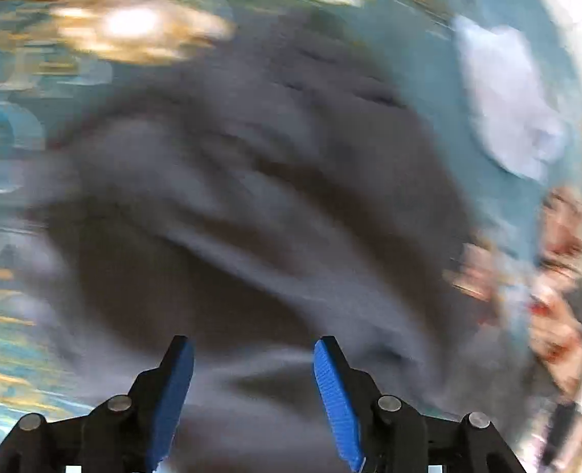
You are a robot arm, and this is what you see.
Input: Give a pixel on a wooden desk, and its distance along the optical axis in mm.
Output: This photo doesn't show any wooden desk.
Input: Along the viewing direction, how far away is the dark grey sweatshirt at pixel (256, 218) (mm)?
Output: ~203 mm.
